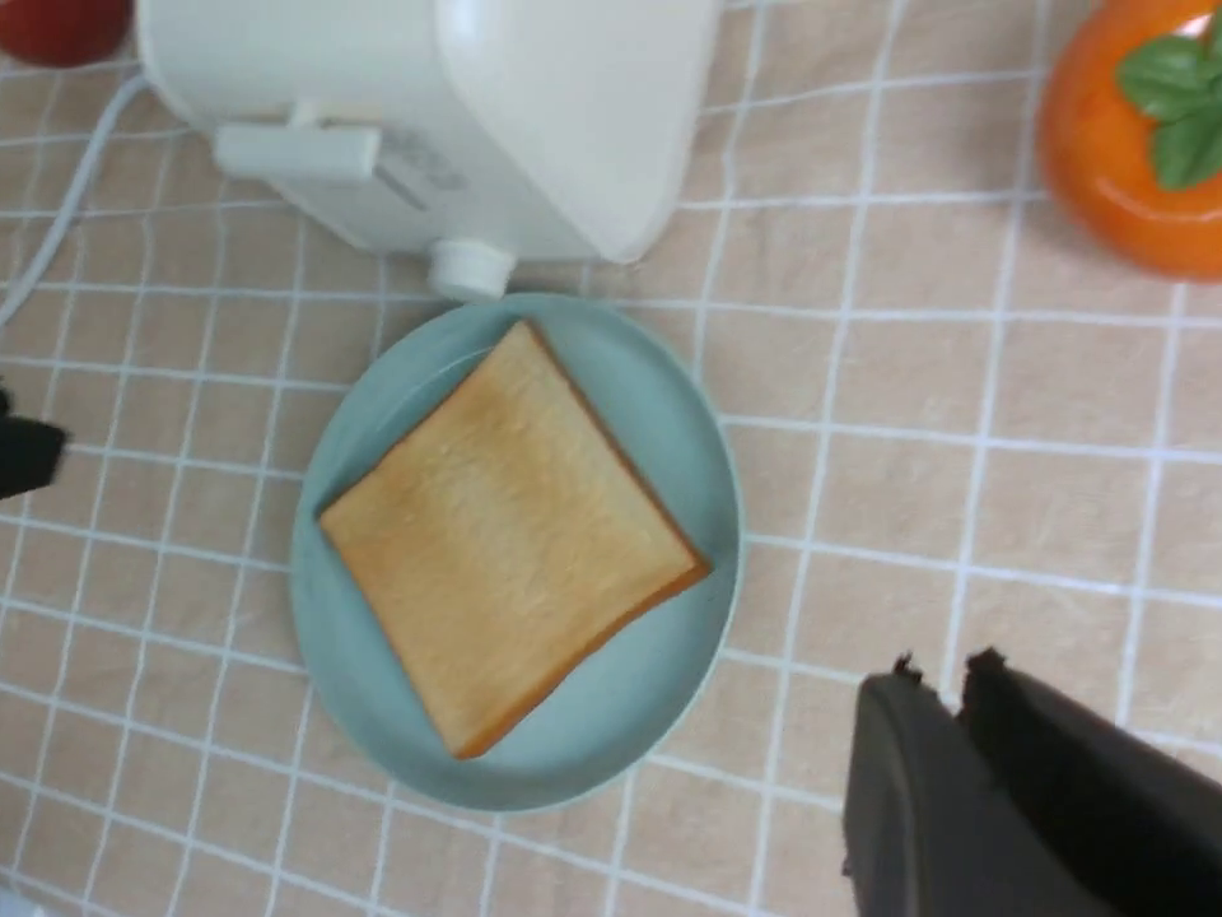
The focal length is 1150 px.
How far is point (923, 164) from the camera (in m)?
0.387
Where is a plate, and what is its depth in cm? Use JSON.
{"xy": [628, 725], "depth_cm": 40.1}
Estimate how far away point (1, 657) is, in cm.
57.7
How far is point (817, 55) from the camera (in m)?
0.411
